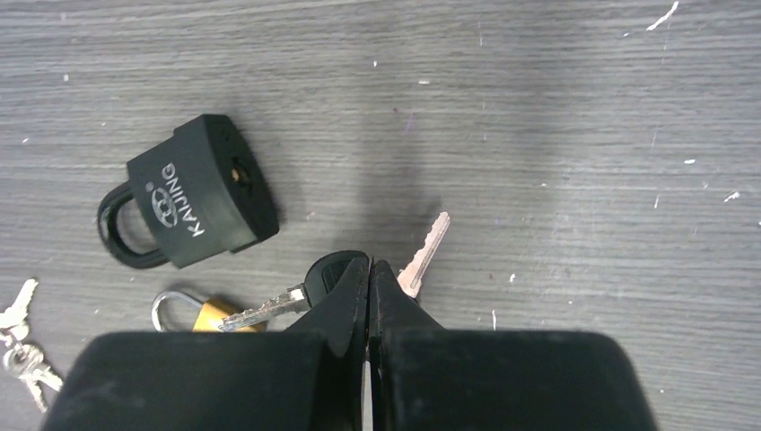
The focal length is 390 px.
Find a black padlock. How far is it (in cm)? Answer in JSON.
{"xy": [196, 188], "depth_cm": 15.4}
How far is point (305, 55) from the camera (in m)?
0.16
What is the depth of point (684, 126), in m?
0.14
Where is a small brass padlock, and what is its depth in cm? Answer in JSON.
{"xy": [214, 310], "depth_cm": 18.6}
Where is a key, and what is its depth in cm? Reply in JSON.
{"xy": [302, 296], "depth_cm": 14.9}
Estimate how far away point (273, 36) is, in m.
0.16
